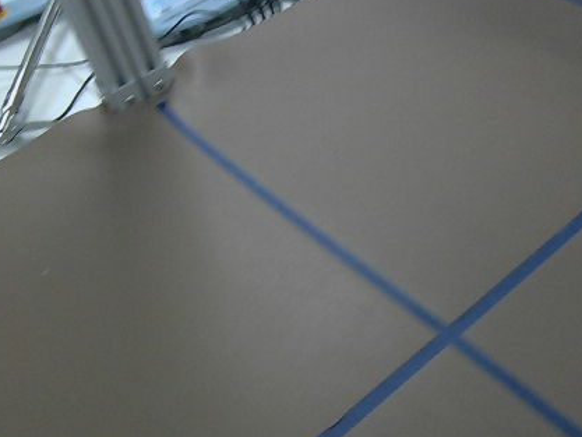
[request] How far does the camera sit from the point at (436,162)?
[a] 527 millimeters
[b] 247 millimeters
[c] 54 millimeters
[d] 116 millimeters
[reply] a
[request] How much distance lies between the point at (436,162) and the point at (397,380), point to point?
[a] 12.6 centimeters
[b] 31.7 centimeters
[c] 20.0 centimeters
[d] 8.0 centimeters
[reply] c
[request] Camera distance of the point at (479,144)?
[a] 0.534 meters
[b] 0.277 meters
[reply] a
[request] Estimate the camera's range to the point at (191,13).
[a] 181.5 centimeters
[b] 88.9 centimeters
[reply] b
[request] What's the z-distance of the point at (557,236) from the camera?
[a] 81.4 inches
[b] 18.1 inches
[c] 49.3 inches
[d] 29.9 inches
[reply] b
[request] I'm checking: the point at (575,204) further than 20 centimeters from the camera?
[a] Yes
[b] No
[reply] a
